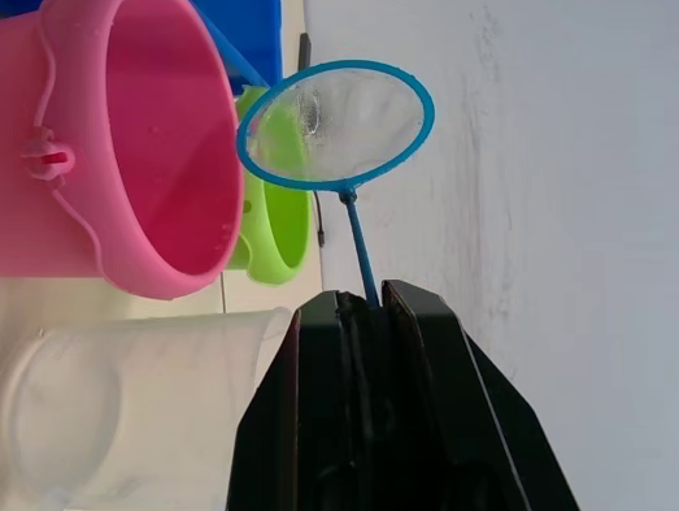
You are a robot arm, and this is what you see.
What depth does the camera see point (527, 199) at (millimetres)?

Approximately 713 mm.

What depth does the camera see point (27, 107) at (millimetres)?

Approximately 141 mm.

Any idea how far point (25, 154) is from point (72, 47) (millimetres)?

Approximately 32 mm.

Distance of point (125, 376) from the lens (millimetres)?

Approximately 199 mm.

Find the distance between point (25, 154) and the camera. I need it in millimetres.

Approximately 139 mm.

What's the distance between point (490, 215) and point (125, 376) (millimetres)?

Approximately 616 mm.

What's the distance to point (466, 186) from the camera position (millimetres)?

Approximately 729 mm.

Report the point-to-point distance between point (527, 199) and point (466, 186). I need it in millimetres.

Approximately 85 mm.

